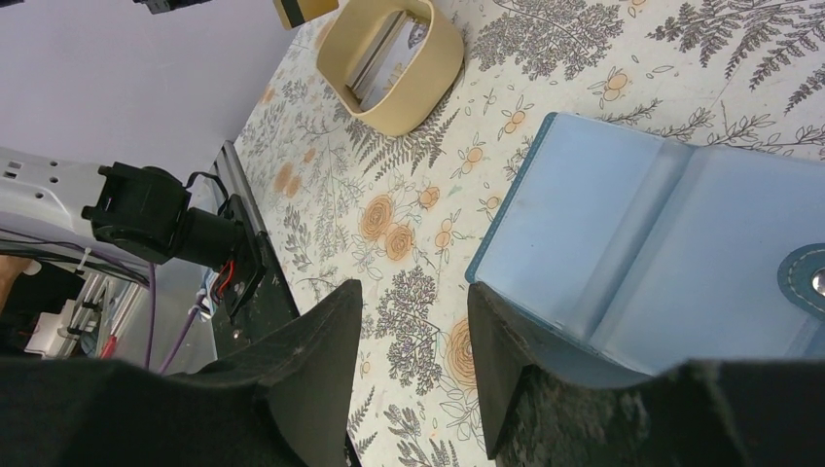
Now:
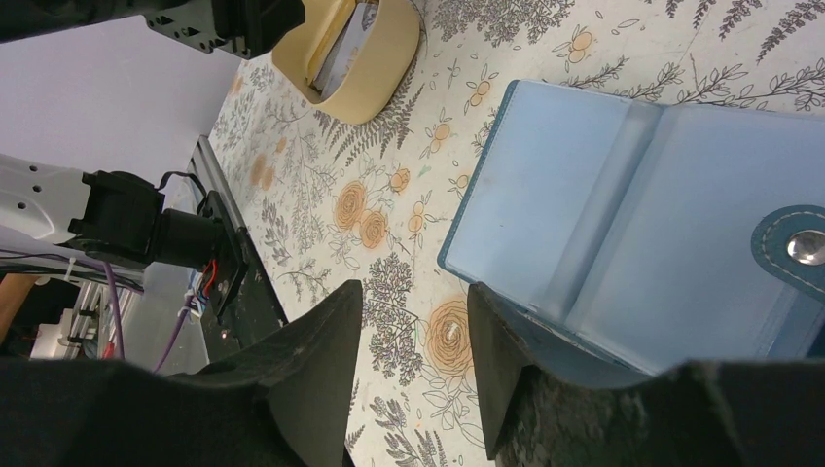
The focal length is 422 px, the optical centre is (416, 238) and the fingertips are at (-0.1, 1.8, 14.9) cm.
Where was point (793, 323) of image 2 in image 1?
[814, 352]
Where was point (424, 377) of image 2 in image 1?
[442, 387]
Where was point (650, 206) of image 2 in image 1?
[678, 238]
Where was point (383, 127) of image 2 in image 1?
[416, 146]
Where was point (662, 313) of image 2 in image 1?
[686, 338]
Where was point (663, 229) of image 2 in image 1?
[691, 259]
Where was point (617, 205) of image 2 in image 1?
[645, 235]
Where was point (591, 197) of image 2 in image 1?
[621, 226]
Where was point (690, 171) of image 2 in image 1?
[718, 208]
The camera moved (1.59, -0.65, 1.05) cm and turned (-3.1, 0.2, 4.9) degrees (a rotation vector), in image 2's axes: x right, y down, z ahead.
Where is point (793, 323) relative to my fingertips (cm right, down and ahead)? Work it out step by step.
In image 1: (814, 352)
Lens distortion: small
Corrected for the turn = (814, 352) rotated by (3.1, -0.2, -4.9) degrees = (814, 294)
Shift in y = 294 - 323 = -29 px
Pixels from centre = 294 - 238 = 56 px
Depth = (focal length * move down - pixels from centre * move ahead) / shift = (422 * (-0.65) - 56 * 1.05) / (-29) = (-274.3 - 58.8) / (-29) = -333.1 / (-29) = 11.5 cm
Right of the camera ~ 10.4 cm
Down from the camera ~ 2.4 cm
From the fingertips = (right, down, depth) - fingertips = (10.4, 2.4, 11.5) - (-0.1, 1.8, 14.9) = (10.5, 0.6, -3.4) cm
Between the fingers? no
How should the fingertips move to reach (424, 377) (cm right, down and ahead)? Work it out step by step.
In image 1: (442, 387)
Lens distortion: small
Corrected for the turn = (442, 387) rotated by (3.1, -0.2, -4.9) degrees = (452, 359)
Shift in x = 452 - 424 = 28 px
Pixels from centre = 452 - 416 = 36 px
Depth = (focal length * move right - pixels from centre * move ahead) / shift = (422 * 1.59 - 36 * 1.05) / 28 = (670.98 - 37.8) / 28 = 633.18 / 28 = 22.6 cm
Right of the camera = (x - centre x) * depth / focal length = (424 - 416) * 22.6 / 422 = 0.4 cm
Down from the camera = (y - centre y) * depth / focal length = (377 - 238) * 22.6 / 422 = 7.4 cm
From the fingertips = (right, down, depth) - fingertips = (0.4, 7.4, 22.6) - (-0.1, 1.8, 14.9) = (0.5, 5.6, 7.7) cm
Between the fingers? no
